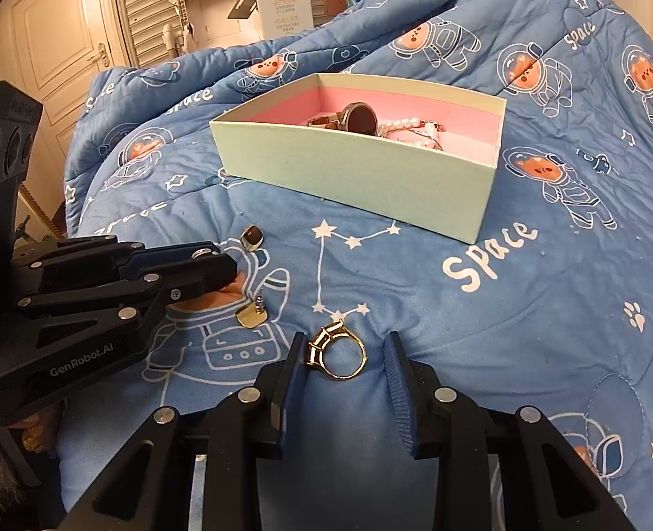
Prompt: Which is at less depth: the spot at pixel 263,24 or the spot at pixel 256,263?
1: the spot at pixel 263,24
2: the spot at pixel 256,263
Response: 2

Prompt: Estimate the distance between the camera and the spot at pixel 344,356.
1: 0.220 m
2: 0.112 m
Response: 2

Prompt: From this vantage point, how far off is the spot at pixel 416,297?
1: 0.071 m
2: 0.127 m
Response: 2

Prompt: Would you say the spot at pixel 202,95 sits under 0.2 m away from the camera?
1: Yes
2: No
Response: 2

